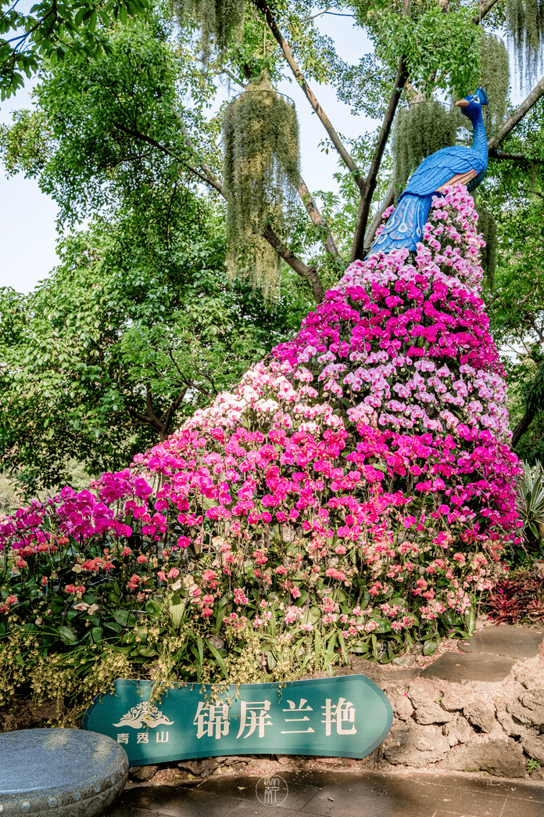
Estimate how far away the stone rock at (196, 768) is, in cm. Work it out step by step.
Opposite edges: (178, 767), (219, 763)
Physical span ≈ 20.6 cm
Apparent span = √((219 − 178)² + (767 − 763)²) = 41 px
Focal length ≈ 630 px
Distance from the camera = focal length × physical span ÷ apparent span = 630 × 20.6 ÷ 41 = 316.5 cm
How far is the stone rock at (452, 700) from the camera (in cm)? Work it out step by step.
Opposite edges: (440, 703), (467, 703)
Physical span ≈ 13.4 cm
Apparent span = 467 − 440 = 27 px
Distance from the camera = focal length × physical span ÷ apparent span = 630 × 13.4 ÷ 27 = 312.7 cm
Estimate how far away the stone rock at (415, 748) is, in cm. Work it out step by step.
Opposite edges: (384, 755), (446, 738)
Physical span ≈ 32.1 cm
Apparent span = √((446 − 384)² + (755 − 738)²) = 64 px
Distance from the camera = focal length × physical span ÷ apparent span = 630 × 32.1 ÷ 64 = 316.0 cm
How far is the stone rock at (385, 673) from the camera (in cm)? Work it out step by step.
Opposite edges: (349, 658), (420, 672)
Physical span ≈ 38.9 cm
Apparent span = √((420 − 349)² + (672 − 658)²) = 72 px
Distance from the camera = focal length × physical span ÷ apparent span = 630 × 38.9 ÷ 72 = 340.4 cm
